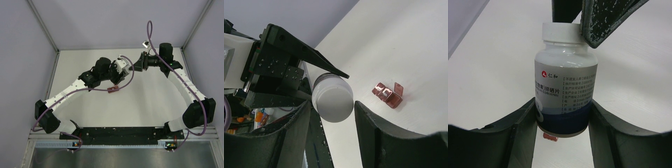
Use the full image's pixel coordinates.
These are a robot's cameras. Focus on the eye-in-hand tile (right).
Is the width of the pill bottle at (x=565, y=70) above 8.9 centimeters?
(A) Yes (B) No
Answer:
(B) No
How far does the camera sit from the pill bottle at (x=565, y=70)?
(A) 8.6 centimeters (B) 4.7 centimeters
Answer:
(A) 8.6 centimeters
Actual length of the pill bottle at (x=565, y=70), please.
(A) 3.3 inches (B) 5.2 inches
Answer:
(A) 3.3 inches
